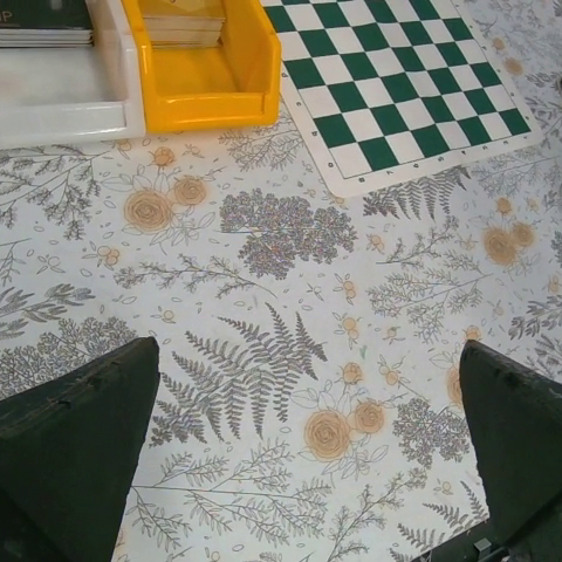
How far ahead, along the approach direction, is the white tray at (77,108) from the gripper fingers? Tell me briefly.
Roughly 273 millimeters ahead of the tips.
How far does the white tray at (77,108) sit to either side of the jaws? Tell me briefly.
Looks like 180 millimeters to the left.
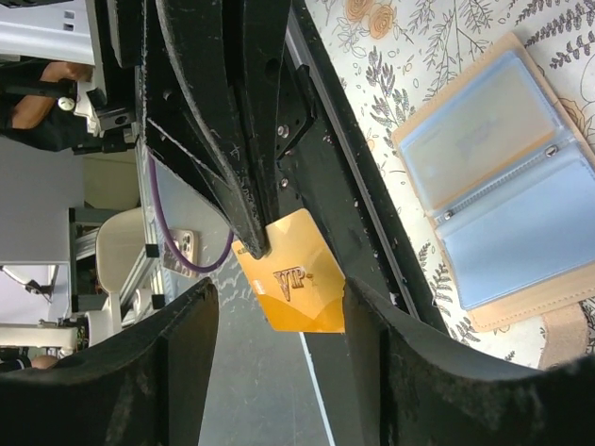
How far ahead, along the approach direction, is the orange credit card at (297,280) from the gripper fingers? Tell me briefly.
Roughly 12 millimeters ahead of the tips.
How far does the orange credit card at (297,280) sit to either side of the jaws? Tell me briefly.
Looks like 7 millimeters to the right.
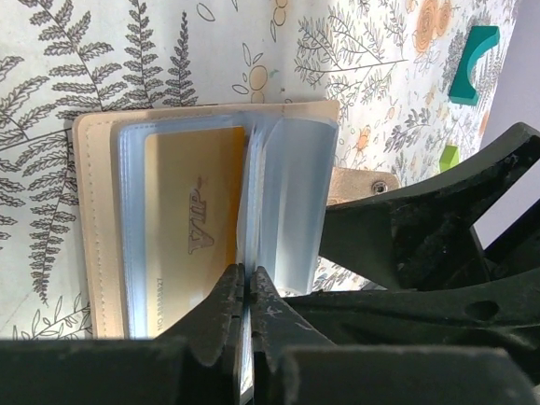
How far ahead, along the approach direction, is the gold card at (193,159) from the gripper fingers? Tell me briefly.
Roughly 31 millimeters ahead of the tips.
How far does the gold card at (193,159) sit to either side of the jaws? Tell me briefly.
Looks like 19 millimeters to the left.
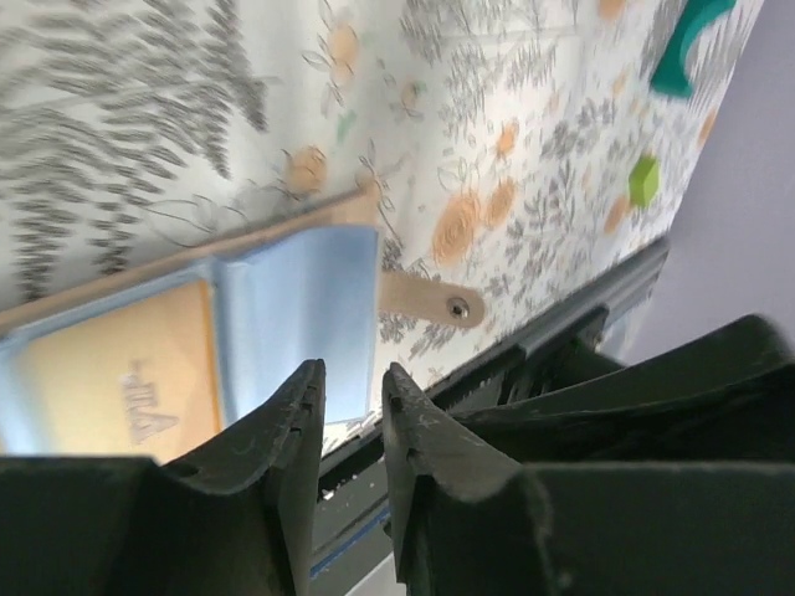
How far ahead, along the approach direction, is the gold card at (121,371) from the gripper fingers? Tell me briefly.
Roughly 7 millimeters ahead of the tips.
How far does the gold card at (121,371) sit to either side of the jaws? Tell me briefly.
Looks like 71 millimeters to the left.
